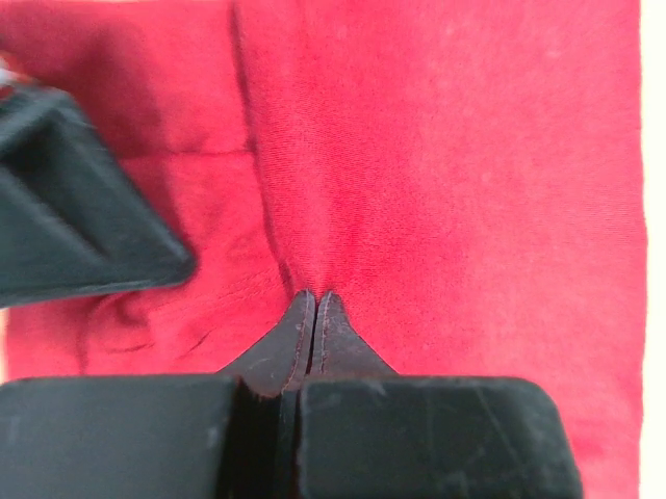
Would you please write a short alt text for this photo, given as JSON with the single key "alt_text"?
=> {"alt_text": "Close-up of a dark gripper with its tips together at red fabric on a pale surface."}
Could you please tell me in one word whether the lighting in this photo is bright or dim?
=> Bright
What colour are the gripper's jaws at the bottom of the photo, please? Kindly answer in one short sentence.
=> The gripper's jaws are black.
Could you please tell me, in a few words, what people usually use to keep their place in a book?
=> A bookmark
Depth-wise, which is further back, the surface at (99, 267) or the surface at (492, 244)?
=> the surface at (492, 244)
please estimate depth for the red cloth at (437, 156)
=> 165 millimetres
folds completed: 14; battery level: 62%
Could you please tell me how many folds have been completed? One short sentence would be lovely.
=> 14 folds have been completed.
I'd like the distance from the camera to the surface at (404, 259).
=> 169 millimetres
